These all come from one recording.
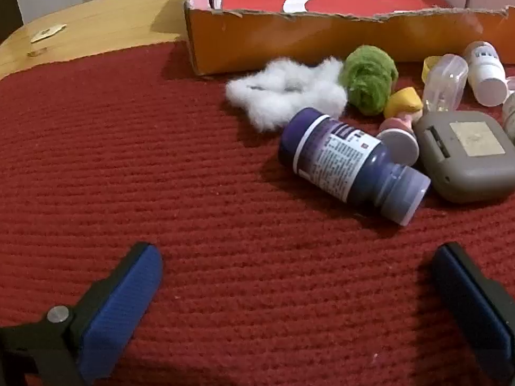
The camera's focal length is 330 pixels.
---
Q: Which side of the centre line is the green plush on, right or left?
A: Right.
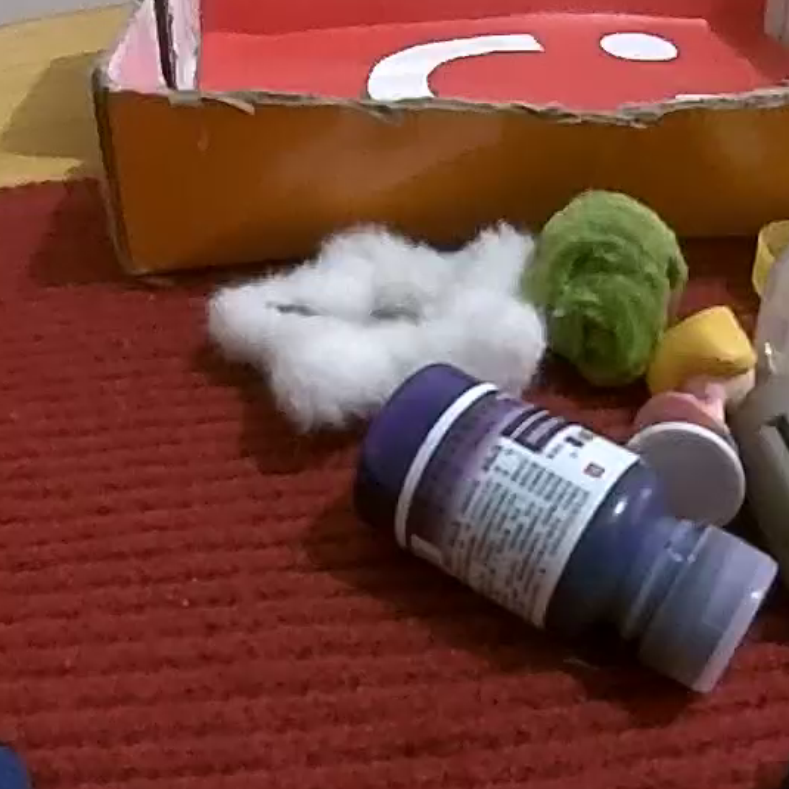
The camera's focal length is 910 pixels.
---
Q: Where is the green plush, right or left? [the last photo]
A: Right.
